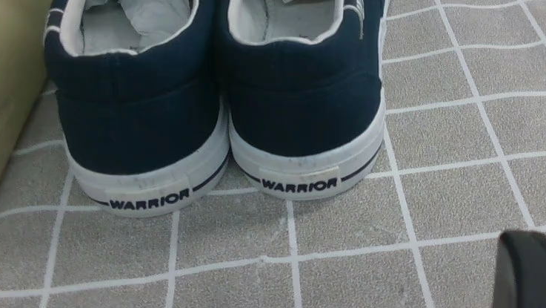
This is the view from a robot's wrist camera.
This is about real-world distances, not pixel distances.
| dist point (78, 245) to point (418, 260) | 14.3 cm |
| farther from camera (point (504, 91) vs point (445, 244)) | Point (504, 91) |
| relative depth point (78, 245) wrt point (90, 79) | 4.1 cm |
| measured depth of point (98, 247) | 29.1 cm |
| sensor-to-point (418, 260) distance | 26.7 cm |
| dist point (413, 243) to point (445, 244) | 1.3 cm |
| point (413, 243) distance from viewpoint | 27.3 cm |
